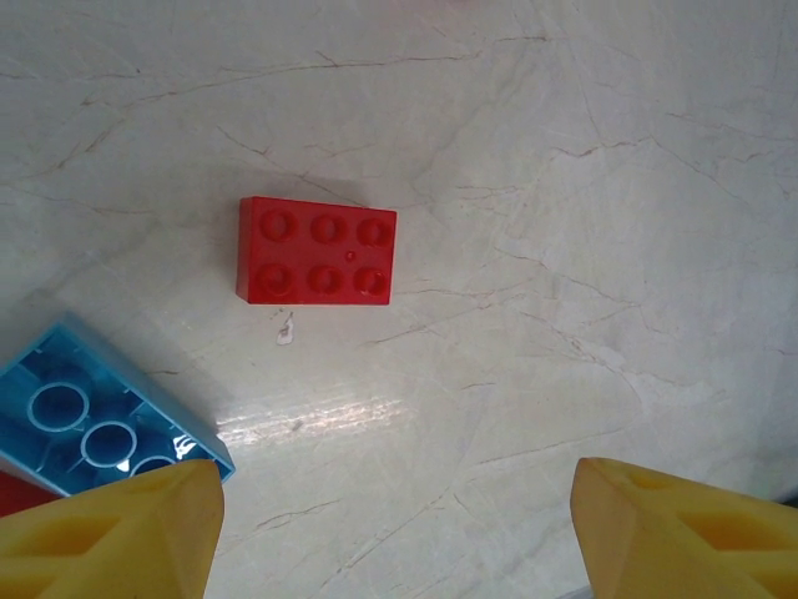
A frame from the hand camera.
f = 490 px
Rejecting the object shown higher in the frame, which of the red lego near column 306, row 252 or the angled blue brick near column 87, row 423 would be chosen?
1: the red lego 2: the angled blue brick
2: the angled blue brick
A cursor meant for the red lego near column 306, row 252 was placed on the angled blue brick near column 87, row 423 by mistake. Which direction, as seen in this photo, corrects it: left or right?
1: right 2: left
1: right
If I pad the canvas so the angled blue brick near column 87, row 423 ends up centred, which side needs the extra padding, right or left?
1: left 2: right
1: left
Suppose the photo is turned upside down. Does the red lego near column 306, row 252 end up nearer the top than the angled blue brick near column 87, row 423?
1: yes 2: no
2: no
